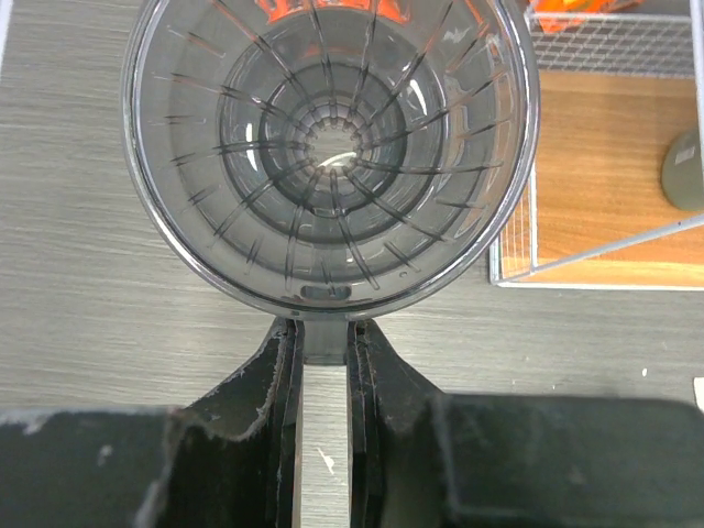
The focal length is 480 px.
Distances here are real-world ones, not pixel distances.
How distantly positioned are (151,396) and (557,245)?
0.363 m

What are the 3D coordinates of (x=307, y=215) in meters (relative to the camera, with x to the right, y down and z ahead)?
(-0.016, -0.017, 0.165)

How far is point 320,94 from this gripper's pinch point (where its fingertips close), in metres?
0.084

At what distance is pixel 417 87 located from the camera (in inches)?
6.02

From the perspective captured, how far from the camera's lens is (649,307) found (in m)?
0.420

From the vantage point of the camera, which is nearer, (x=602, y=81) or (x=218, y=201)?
(x=218, y=201)

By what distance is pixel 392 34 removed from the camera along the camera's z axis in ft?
0.484

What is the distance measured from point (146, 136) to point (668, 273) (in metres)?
0.437

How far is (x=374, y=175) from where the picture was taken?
0.555ft

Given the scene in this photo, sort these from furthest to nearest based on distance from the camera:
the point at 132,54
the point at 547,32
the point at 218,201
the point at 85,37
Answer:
the point at 85,37, the point at 547,32, the point at 218,201, the point at 132,54

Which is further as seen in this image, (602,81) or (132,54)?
(602,81)

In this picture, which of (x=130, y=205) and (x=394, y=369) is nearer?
(x=394, y=369)

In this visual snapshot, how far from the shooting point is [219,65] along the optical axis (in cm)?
14.1

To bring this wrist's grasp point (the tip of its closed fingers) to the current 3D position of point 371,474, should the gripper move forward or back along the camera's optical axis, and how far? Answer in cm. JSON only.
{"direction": "back", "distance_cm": 8.8}

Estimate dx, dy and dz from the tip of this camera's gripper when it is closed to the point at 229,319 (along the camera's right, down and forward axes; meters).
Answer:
(-0.096, 0.028, 0.248)

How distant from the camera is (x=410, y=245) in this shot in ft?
0.461

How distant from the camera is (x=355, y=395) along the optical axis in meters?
0.089

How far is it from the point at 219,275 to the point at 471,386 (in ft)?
1.063

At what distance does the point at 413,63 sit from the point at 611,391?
1.213 feet

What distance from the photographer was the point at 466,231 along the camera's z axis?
12.7cm

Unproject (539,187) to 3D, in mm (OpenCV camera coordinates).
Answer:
(162, -66, 414)

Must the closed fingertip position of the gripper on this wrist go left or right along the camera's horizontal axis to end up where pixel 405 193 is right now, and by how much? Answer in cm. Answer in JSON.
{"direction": "right", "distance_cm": 2.5}

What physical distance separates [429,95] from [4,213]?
0.407 meters

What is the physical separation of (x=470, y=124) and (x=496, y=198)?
2.6 centimetres

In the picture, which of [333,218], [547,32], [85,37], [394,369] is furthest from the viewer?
[85,37]

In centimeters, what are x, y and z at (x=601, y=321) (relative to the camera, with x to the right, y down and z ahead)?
(21.5, 5.0, 41.5)

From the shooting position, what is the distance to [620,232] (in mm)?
413
